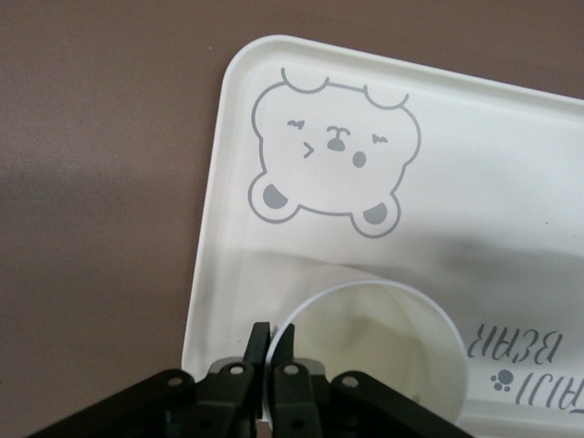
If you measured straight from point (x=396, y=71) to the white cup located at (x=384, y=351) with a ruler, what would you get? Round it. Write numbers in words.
sixteen centimetres
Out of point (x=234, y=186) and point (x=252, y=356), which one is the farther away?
point (x=234, y=186)
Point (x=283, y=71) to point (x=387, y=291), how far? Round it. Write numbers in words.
fourteen centimetres
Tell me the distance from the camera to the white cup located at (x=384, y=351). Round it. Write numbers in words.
nineteen centimetres
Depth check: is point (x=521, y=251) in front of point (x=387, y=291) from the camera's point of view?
no
